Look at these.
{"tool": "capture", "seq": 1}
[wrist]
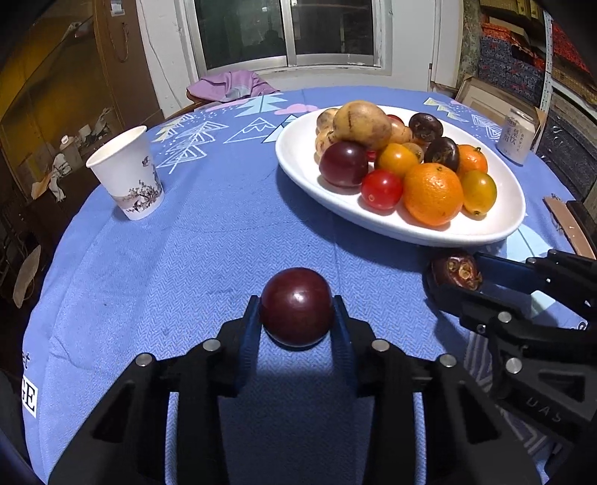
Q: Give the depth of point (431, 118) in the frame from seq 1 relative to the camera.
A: Estimated at 0.185 m.
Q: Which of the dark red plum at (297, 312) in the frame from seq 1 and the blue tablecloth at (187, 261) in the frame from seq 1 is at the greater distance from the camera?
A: The blue tablecloth is further away.
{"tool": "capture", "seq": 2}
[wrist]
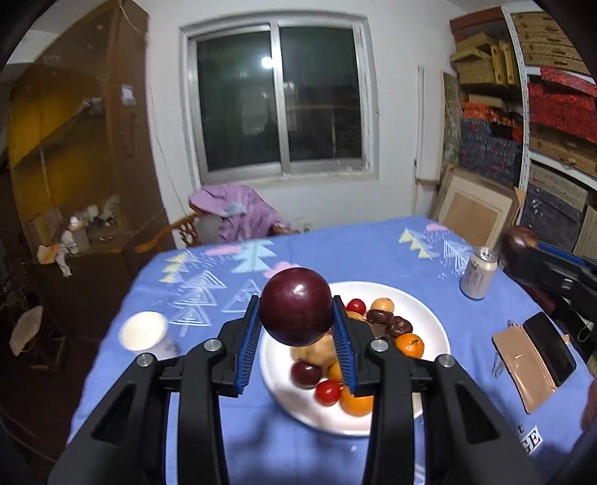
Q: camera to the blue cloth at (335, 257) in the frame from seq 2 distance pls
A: It's roughly 0.517 m from the lens.
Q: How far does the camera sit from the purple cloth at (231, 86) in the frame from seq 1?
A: The depth is 0.807 m.
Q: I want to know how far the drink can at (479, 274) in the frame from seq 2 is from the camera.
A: Roughly 0.320 m.
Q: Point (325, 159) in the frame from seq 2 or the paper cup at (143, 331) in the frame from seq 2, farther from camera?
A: Point (325, 159) in the frame from seq 2 is more distant.
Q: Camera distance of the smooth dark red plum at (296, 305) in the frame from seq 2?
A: 0.100 m.
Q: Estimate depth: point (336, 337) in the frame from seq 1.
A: Depth: 0.102 m.
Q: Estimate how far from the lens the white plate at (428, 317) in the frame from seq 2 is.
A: I'd estimate 0.295 m.
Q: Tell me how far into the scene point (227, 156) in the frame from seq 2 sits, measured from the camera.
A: About 1.373 m.
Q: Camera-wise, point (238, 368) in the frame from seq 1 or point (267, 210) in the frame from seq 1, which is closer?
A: Should be point (238, 368) in the frame from seq 1.
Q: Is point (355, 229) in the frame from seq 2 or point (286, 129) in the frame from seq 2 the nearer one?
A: Point (355, 229) in the frame from seq 2 is closer to the camera.
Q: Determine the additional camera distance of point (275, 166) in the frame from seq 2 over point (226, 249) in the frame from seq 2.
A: Around 0.842 m, I think.
